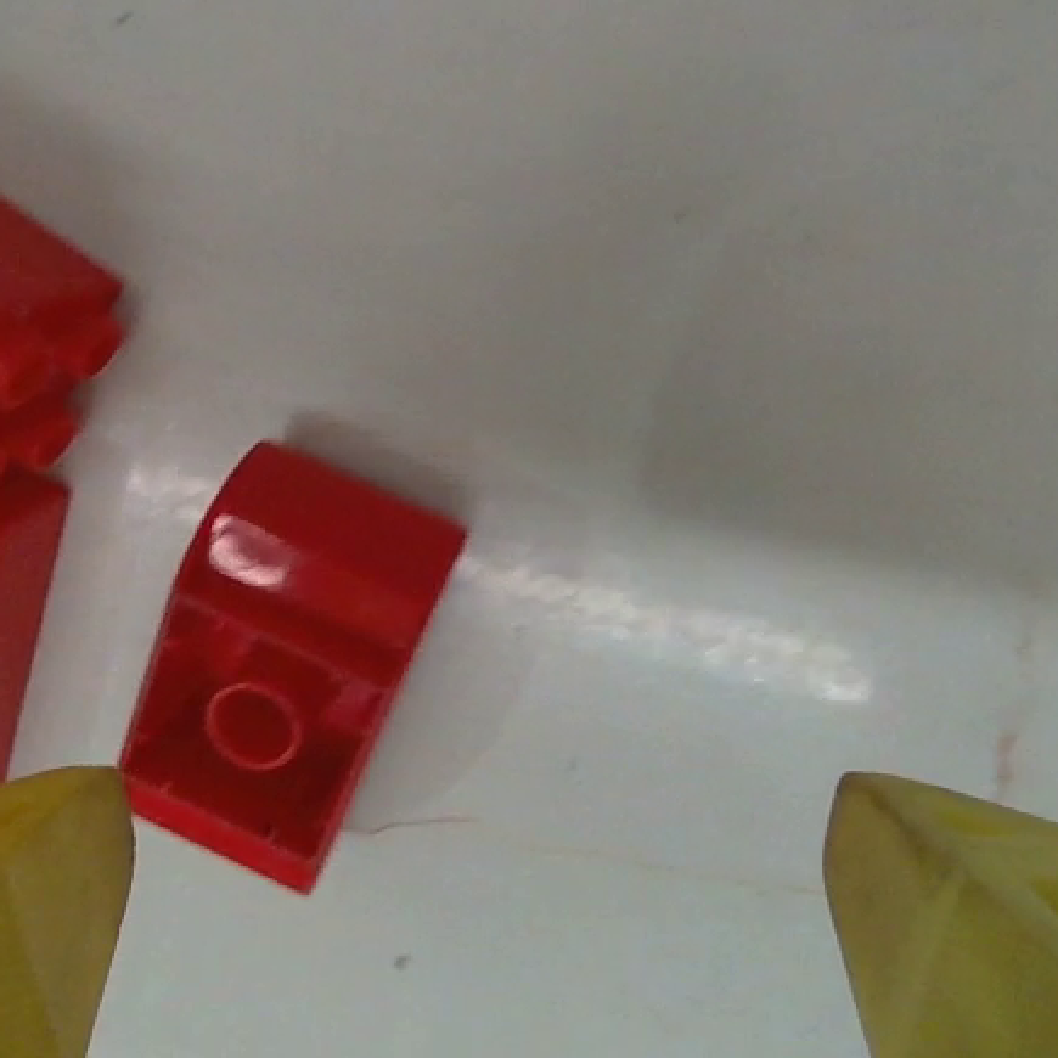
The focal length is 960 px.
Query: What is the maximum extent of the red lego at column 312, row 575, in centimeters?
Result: 5.6 cm
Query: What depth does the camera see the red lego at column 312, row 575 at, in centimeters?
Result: 12.0 cm
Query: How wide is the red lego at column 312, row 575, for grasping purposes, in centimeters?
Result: 3.1 cm
